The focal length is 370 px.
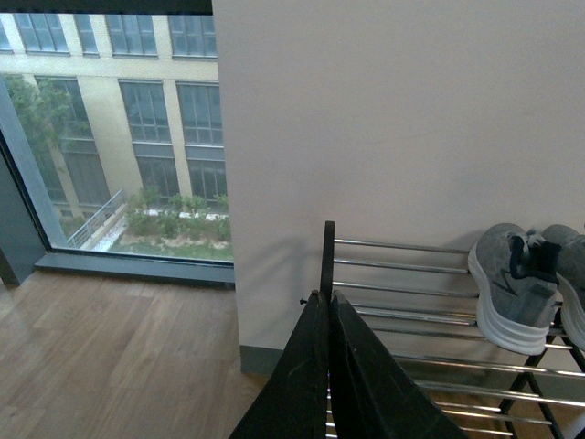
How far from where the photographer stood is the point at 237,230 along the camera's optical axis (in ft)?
2.31

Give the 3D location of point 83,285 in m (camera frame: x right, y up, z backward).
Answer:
(-0.751, -0.220, -1.305)

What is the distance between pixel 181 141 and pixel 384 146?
728 millimetres

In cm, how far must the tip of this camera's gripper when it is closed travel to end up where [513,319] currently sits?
45.5

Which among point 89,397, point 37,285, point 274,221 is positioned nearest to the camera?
point 274,221

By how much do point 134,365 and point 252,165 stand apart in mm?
737

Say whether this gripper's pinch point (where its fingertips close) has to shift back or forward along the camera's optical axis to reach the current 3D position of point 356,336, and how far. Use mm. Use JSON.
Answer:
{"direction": "back", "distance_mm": 23}

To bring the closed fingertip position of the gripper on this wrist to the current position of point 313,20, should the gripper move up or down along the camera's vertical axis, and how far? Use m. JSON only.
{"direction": "up", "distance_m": 0.303}

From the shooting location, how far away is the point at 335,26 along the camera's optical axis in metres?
0.50

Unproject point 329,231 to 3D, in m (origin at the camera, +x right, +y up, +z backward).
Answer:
(0.060, -0.011, -0.587)

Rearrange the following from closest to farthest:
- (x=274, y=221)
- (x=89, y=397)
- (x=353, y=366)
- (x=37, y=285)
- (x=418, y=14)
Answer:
(x=353, y=366)
(x=418, y=14)
(x=274, y=221)
(x=89, y=397)
(x=37, y=285)

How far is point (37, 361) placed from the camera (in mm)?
1032

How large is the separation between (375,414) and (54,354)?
4.155 feet

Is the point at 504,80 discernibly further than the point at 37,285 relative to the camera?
No

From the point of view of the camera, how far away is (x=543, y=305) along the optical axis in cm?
43.3

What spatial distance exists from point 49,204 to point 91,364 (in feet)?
2.14

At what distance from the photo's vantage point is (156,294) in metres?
1.28

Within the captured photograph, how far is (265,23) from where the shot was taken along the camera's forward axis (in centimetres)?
50.7

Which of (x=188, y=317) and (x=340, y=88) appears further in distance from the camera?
(x=188, y=317)

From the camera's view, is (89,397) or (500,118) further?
(89,397)

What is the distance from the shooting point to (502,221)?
2.035 feet

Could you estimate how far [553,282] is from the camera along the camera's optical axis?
429 mm

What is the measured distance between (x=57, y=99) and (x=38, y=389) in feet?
2.71

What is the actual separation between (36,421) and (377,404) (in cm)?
113.5

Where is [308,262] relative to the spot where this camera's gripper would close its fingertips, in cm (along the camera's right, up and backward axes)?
(2.3, -5.3, -61.5)

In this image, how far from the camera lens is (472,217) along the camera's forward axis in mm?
622

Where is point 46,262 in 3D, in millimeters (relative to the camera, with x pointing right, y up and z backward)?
(-932, -144, -1370)
